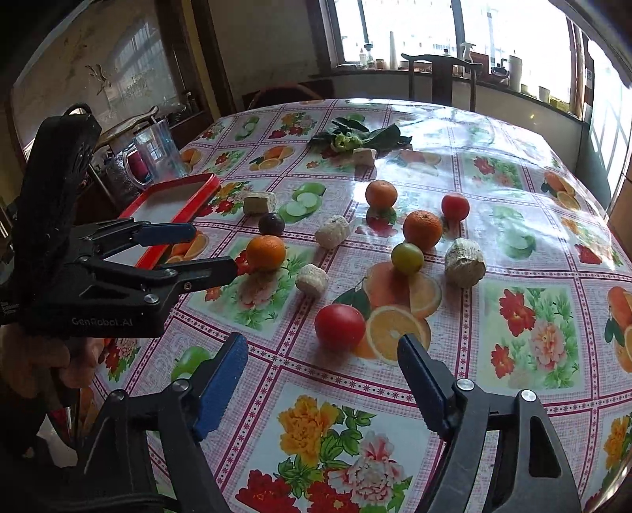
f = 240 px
Which of the red tomato seen at (339, 324) and the red round fruit seen at (455, 205) is at the front, depth-wise?

Between the red tomato seen at (339, 324) and the red round fruit seen at (455, 205), the lens is nearest to the red tomato.

Grasp planning: width of the red tomato seen at (339, 324)?

A grasp on the red tomato seen at (339, 324) requires a jaw opening of about 3.2 cm.

